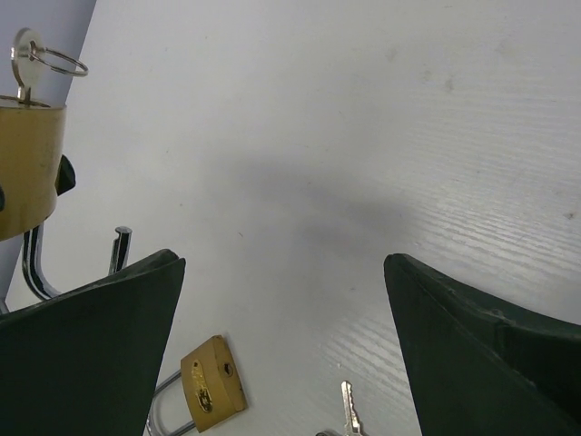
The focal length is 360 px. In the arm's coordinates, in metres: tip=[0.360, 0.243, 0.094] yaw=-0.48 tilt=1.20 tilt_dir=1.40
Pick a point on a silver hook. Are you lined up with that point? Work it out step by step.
Silver hook: at (34, 279)
Spot straight below the gripper: (371, 272)
Error right in the image ~ -0.073 m
Error up in the image ~ -0.009 m
Image right, in the arm's axes = (cos(yaw), sin(yaw)) = (cos(-0.48), sin(-0.48)) = (0.887, -0.462)
Image up, in the arm's axes = (-sin(yaw), cos(yaw)) = (0.462, 0.887)
Move = error right * image right + error up * image up = -0.073 * (0.887, -0.462) + (-0.009) * (0.462, 0.887) = (-0.069, 0.026) m
New position = tip + move = (0.360, 0.243) + (-0.069, 0.026) = (0.291, 0.269) m
Length of the move = sqrt((-0.069)**2 + 0.026**2) = 0.074 m
Lined up (within 0.02 m)? 0.074 >= 0.02, so no
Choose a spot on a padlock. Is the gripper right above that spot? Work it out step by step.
Padlock: at (209, 372)
Spot straight below the gripper: (371, 272)
Error right in the image ~ -0.125 m
Error up in the image ~ -0.070 m
Image right, in the arm's axes = (cos(yaw), sin(yaw)) = (cos(-0.48), sin(-0.48)) = (0.887, -0.462)
Image up, in the arm's axes = (-sin(yaw), cos(yaw)) = (0.462, 0.887)
Move = error right * image right + error up * image up = -0.125 * (0.887, -0.462) + (-0.070) * (0.462, 0.887) = (-0.143, -0.004) m
New position = tip + move = (0.360, 0.243) + (-0.143, -0.004) = (0.217, 0.239) m
Length of the move = sqrt((-0.143)**2 + (-0.004)**2) = 0.143 m
Lined up (within 0.02 m)? 0.143 >= 0.02, so no
